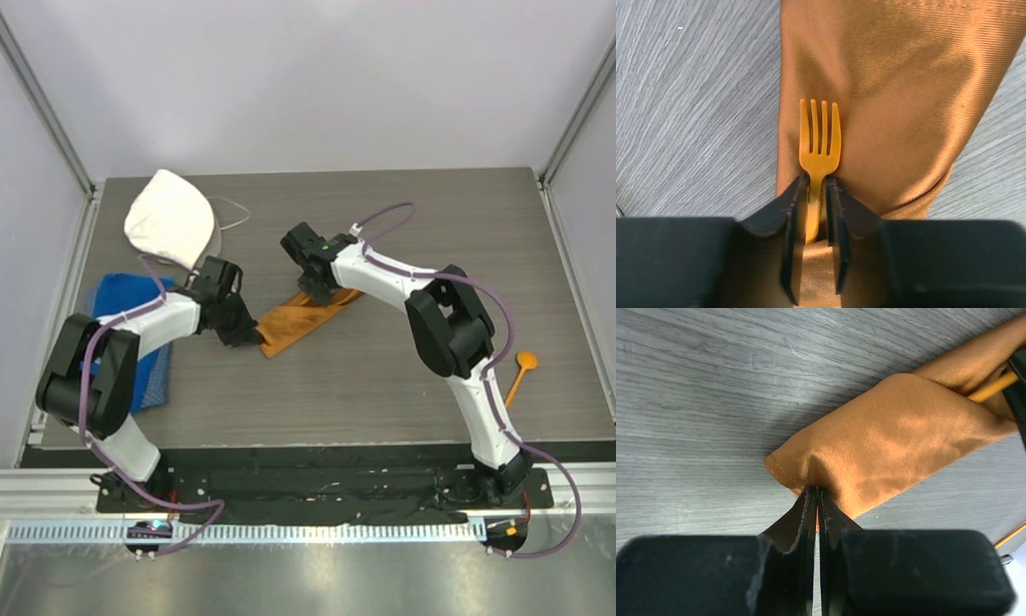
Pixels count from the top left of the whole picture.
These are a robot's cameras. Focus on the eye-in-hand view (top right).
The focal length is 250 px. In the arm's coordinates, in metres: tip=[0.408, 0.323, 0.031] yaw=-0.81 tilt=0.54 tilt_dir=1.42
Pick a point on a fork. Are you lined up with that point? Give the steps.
Fork: pixel (820, 163)
Spot straight below the gripper: (817, 184)
Offset right in the picture ≈ 0.004 m
Offset up in the picture ≈ 0.017 m
Picture right, in the arm's axes = (cos(yaw), sin(yaw)) = (cos(-0.81), sin(-0.81)) = (0.689, -0.724)
Picture up, in the arm's axes = (-sin(yaw), cos(yaw)) = (0.724, 0.689)
Move = offset right × picture right + offset up × picture up = 0.004 × (0.689, -0.724) + 0.017 × (0.724, 0.689) = (0.015, 0.009) m
Target = tip + move = (0.408, 0.323) + (0.015, 0.009) = (0.423, 0.332) m
Distance to move = √(0.015² + 0.009²) = 0.017 m
Lined up (within 0.02 m)? 0.017 < 0.02, so yes
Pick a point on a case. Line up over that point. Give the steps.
Case: pixel (898, 96)
Spot straight below the gripper: (817, 184)
Offset right in the picture ≈ 0.039 m
Offset up in the picture ≈ 0.057 m
Picture right, in the arm's axes = (cos(yaw), sin(yaw)) = (cos(-0.81), sin(-0.81)) = (0.689, -0.724)
Picture up, in the arm's axes = (-sin(yaw), cos(yaw)) = (0.724, 0.689)
Move = offset right × picture right + offset up × picture up = 0.039 × (0.689, -0.724) + 0.057 × (0.724, 0.689) = (0.068, 0.011) m
Target = tip + move = (0.408, 0.323) + (0.068, 0.011) = (0.476, 0.334) m
Distance to move = √(0.068² + 0.011²) = 0.069 m
Lined up to begin with (within 0.02 m)? 0.069 ≥ 0.02, so no
